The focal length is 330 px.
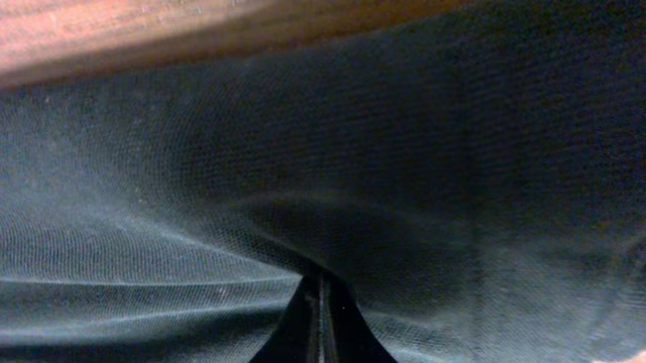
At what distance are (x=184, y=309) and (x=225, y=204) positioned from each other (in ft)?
0.18

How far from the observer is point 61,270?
0.362 ft

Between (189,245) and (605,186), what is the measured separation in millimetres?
106

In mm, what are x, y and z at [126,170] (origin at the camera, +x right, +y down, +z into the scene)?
(-51, -2, 85)

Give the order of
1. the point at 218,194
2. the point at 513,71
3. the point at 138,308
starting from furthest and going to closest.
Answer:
1. the point at 138,308
2. the point at 218,194
3. the point at 513,71

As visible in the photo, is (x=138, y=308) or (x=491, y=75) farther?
(x=138, y=308)

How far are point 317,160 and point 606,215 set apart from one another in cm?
6.5

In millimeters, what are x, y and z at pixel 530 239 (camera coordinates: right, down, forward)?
(50, 14, 78)

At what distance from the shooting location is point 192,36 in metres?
0.07

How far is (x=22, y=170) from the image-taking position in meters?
0.09

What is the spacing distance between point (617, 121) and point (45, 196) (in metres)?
0.14

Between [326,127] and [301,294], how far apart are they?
4.1cm

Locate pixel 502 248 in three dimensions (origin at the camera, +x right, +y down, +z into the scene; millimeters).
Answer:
(45, 17, 80)

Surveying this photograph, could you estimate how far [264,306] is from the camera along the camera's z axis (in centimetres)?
11.0

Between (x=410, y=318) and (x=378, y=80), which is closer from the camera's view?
(x=378, y=80)

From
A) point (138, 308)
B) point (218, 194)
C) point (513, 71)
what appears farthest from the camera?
point (138, 308)

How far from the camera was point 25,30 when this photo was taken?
0.07 m

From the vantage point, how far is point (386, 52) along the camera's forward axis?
0.217ft

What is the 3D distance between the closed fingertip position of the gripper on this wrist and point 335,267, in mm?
10

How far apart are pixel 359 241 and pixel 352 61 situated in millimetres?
47

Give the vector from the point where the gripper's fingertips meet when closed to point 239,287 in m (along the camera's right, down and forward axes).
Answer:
(-0.026, 0.000, 0.011)

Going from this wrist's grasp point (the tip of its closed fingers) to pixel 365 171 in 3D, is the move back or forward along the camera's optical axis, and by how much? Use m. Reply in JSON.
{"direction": "back", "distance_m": 0.019}

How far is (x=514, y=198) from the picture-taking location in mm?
73

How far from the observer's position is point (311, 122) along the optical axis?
7.3cm

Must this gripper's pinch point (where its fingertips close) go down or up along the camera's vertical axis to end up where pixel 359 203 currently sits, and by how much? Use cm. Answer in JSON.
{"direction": "up", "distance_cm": 2.9}

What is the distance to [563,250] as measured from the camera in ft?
0.25
